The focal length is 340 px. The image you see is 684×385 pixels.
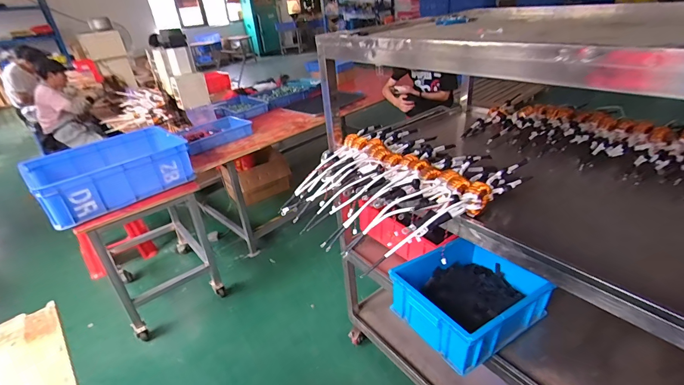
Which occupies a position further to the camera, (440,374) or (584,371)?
(440,374)

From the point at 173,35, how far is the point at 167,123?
582 millimetres

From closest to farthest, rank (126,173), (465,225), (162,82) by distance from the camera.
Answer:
(465,225), (126,173), (162,82)

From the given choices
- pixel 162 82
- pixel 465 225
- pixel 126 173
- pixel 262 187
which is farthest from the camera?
pixel 262 187

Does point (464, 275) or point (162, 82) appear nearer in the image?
point (464, 275)

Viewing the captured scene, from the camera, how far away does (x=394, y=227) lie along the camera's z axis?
4.099 ft

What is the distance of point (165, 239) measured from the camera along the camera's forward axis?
2.309 m

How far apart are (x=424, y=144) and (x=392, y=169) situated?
0.258 metres

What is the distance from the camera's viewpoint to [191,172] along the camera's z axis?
165.8 centimetres

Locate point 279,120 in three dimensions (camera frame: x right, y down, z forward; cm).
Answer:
(-42.1, -48.1, 232.0)

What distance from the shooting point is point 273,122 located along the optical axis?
2307 mm

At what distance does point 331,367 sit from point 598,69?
143.7 cm

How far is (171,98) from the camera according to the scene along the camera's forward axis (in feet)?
6.896

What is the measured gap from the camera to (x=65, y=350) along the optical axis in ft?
2.793

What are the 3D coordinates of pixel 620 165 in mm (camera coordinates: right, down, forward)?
(772, -75, 955)

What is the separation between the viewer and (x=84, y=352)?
5.450ft

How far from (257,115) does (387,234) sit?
4.973 ft

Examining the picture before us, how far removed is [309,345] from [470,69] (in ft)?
4.484

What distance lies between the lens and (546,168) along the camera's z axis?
1.102 m

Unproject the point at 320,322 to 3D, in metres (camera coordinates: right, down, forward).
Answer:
(-0.105, 0.641, 1.698)

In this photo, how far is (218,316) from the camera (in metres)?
1.781

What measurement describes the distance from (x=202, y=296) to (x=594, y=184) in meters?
1.912

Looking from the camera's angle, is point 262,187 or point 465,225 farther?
point 262,187
